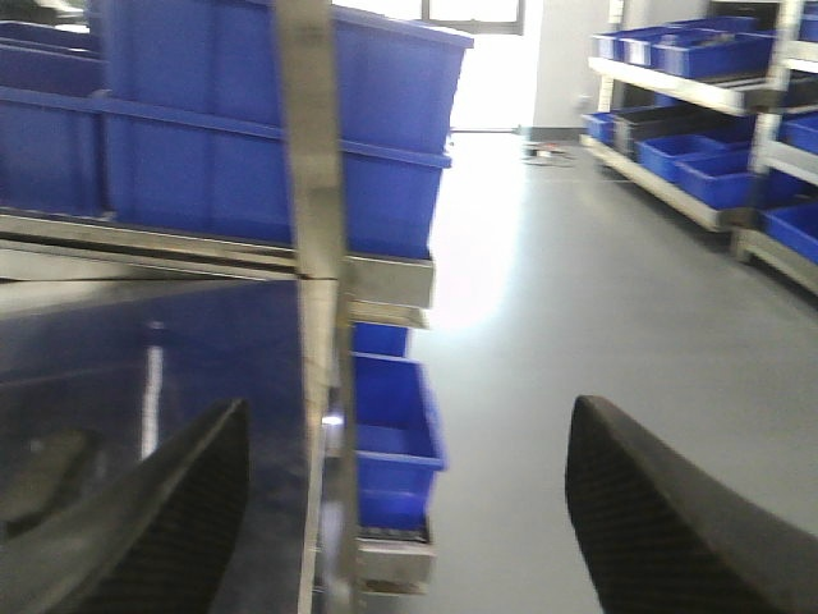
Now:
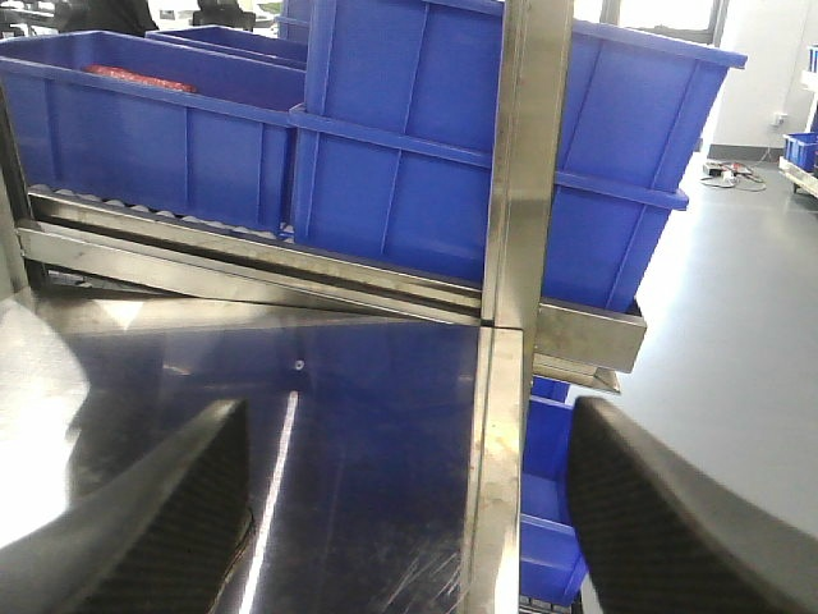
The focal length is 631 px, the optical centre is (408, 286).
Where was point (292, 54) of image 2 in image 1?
[96, 47]
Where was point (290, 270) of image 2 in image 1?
[114, 247]
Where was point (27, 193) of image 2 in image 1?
out of view
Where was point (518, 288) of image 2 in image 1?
[325, 244]
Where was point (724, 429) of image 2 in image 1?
[545, 370]
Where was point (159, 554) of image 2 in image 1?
on the gripper
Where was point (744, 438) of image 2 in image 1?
[562, 375]
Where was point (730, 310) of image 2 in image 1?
[549, 270]
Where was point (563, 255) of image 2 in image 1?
[364, 214]
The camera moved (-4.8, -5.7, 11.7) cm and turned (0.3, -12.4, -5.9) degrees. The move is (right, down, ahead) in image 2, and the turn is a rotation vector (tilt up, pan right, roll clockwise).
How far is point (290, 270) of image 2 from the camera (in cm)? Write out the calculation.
Match in image 1: (114, 247)
Lens distortion: small
Without the rotation = (114, 247) rotated by (-0.3, 12.4, 5.9) degrees = (272, 232)
Shift in y = 232 - 270 = -38 px
Pixels from centre = 232 - 286 = -54 px
Depth = (focal length * move down - pixels from centre * move ahead) / shift = (631 * (-5.7) - (-54) * 11.7) / (-38) = (-3596.7 - (-631.8)) / (-38) = -2964.9 / (-38) = 78.0 cm
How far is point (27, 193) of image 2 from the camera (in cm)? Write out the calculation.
Match in image 1: out of view, so can't triangulate
Depth by eye ~ 78.8 cm
